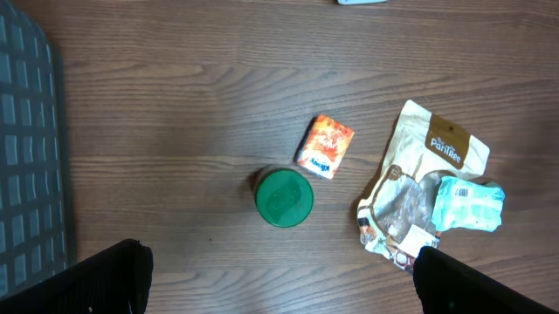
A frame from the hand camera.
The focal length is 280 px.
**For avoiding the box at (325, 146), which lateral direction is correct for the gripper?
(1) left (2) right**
(1) left

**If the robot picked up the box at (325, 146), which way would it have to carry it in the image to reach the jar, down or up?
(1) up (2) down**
(2) down

